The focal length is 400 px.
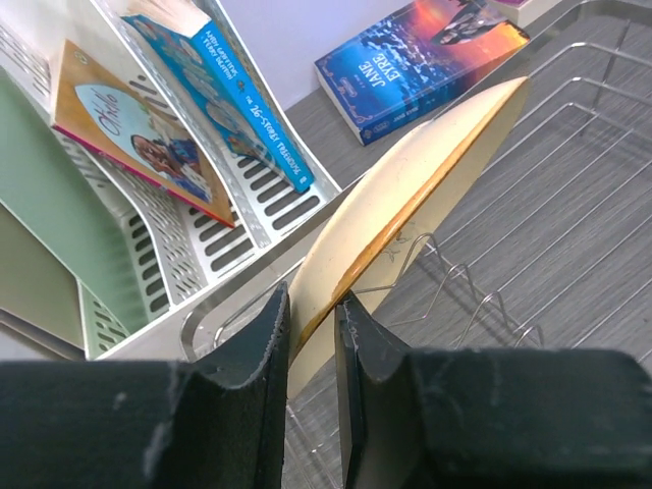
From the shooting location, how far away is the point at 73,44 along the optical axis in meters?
0.366

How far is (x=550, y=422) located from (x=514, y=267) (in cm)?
32.7

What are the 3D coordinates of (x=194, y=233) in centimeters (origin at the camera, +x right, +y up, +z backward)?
(-15.2, 1.5, -45.7)

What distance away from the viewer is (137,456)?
0.032 metres

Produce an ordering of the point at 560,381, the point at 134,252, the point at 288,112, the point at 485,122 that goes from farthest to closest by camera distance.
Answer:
the point at 288,112 > the point at 134,252 > the point at 485,122 > the point at 560,381

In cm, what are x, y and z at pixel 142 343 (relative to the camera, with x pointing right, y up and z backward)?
(-14.6, -7.7, -31.3)

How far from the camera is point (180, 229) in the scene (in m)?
0.441

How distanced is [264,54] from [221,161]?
0.476 ft

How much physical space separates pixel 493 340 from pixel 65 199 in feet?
1.156

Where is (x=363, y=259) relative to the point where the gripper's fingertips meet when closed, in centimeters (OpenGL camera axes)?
(1.4, 1.5, 3.4)

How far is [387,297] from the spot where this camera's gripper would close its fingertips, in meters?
0.211

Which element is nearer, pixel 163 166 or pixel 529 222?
pixel 529 222

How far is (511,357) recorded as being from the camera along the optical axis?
0.117 ft

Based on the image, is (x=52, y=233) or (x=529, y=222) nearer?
(x=52, y=233)

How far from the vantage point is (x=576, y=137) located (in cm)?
37.0

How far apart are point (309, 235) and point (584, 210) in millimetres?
233

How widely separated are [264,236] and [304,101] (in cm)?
22.3

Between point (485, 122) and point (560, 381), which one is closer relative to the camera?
point (560, 381)

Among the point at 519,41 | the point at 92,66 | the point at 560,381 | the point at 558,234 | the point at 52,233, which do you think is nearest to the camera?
the point at 560,381

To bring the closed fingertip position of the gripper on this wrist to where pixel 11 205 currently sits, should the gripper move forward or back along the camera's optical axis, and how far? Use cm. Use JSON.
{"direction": "forward", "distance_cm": 6.0}

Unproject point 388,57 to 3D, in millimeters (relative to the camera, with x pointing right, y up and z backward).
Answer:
(73, 224, -471)

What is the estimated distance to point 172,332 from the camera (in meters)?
0.322

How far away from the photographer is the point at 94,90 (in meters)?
0.357

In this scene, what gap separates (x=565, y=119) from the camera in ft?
1.258

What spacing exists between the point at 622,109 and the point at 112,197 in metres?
0.558

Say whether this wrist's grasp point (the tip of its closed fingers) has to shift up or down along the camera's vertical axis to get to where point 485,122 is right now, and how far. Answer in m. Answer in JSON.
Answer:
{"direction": "up", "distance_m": 0.053}

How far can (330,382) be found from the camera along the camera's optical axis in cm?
32.9
